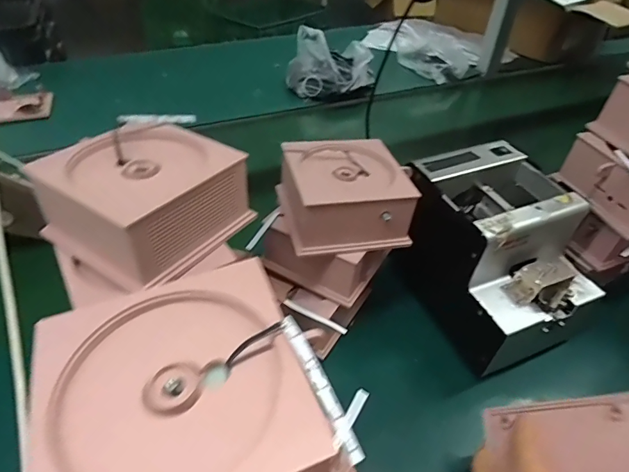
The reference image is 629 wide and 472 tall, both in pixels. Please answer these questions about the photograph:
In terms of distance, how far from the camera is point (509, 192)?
1.548 feet

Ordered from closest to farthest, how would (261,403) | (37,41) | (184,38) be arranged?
1. (261,403)
2. (37,41)
3. (184,38)

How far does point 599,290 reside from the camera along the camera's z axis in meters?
0.402

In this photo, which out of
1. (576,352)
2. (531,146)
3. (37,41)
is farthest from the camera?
(37,41)

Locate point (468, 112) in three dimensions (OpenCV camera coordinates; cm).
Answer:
(36.2, -28.9, 99.3)

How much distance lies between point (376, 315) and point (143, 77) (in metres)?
0.774

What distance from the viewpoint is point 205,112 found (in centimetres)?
99.4

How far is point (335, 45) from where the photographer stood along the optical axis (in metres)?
1.248

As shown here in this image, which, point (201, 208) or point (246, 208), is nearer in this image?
point (201, 208)

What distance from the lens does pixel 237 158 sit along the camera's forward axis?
0.295 meters

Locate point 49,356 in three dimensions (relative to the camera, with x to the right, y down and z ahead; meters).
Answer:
(-0.112, 0.051, 0.179)

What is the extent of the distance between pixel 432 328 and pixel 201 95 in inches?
30.59

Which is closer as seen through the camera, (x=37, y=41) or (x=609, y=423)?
(x=609, y=423)

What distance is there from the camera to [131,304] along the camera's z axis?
0.661 ft

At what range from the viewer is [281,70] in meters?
0.982

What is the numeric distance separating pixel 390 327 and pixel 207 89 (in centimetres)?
75.3

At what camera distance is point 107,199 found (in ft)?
0.847

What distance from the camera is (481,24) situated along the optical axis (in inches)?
43.60

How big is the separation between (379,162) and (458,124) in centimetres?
69.9

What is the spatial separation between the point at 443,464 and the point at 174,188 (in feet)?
1.057

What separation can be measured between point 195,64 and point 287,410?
0.943m

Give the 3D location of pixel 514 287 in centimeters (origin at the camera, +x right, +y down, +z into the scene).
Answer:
(19.0, 4.9, 40.2)

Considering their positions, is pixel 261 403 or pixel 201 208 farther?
pixel 201 208
